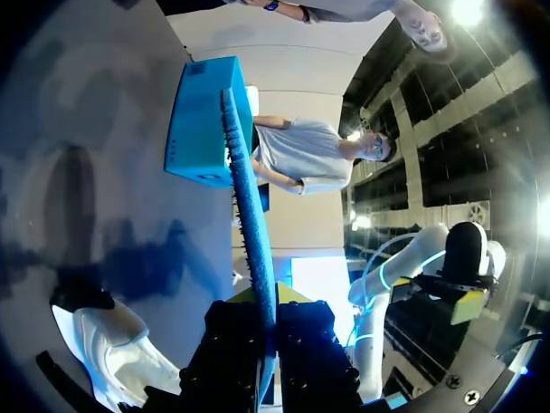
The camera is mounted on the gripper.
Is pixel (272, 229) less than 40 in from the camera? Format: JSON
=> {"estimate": false}
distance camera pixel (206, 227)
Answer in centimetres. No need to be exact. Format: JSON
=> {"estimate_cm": 63}
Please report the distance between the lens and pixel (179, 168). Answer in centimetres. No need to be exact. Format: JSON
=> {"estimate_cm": 36}
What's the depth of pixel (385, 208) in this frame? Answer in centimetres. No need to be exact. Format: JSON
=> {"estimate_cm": 449}
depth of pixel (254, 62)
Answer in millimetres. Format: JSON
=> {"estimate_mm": 1655}
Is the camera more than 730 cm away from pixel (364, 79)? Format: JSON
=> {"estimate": false}
